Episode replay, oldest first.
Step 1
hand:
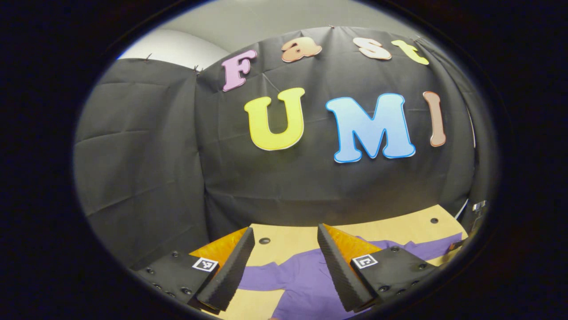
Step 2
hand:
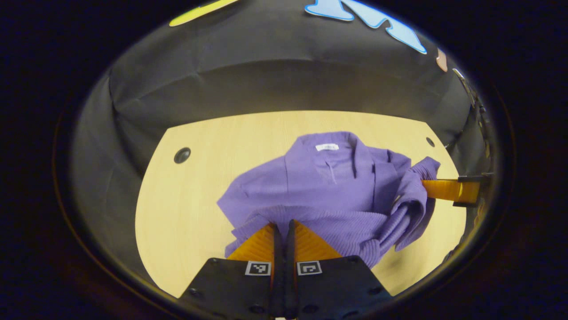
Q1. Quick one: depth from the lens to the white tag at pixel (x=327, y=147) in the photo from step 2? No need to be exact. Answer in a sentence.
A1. Seen from the camera, the white tag at pixel (x=327, y=147) in the photo from step 2 lies at a depth of 12 inches.

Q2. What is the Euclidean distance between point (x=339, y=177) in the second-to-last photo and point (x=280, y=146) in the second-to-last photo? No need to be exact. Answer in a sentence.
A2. As the crow flies, point (x=339, y=177) in the second-to-last photo to point (x=280, y=146) in the second-to-last photo is 15 inches.

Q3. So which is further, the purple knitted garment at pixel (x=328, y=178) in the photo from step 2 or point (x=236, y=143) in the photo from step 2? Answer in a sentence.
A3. Comparing the purple knitted garment at pixel (x=328, y=178) in the photo from step 2 with point (x=236, y=143) in the photo from step 2, the object at greater depth is point (x=236, y=143) in the photo from step 2.

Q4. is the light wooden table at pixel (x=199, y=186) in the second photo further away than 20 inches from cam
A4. No

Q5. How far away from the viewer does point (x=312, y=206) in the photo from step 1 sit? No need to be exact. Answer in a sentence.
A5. Point (x=312, y=206) in the photo from step 1 is at a depth of 29 inches.

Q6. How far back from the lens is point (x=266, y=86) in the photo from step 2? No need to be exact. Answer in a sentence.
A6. The range from the camera to point (x=266, y=86) in the photo from step 2 is 13 inches.

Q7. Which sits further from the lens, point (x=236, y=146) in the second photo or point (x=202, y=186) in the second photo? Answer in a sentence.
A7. In terms of distance to the camera, between point (x=202, y=186) in the second photo and point (x=236, y=146) in the second photo the larger belongs to point (x=236, y=146) in the second photo.

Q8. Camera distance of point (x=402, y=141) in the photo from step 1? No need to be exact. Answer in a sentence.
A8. The image puts point (x=402, y=141) in the photo from step 1 at a depth of 20 inches.

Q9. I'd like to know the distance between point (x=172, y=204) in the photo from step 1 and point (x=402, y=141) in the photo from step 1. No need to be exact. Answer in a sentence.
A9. A string stretched from point (x=172, y=204) in the photo from step 1 to point (x=402, y=141) in the photo from step 1 would measure 58 inches.

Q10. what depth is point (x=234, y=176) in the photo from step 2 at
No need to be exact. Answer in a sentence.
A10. The estimated depth of point (x=234, y=176) in the photo from step 2 from the camera is 12 inches.

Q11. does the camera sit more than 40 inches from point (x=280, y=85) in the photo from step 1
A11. No

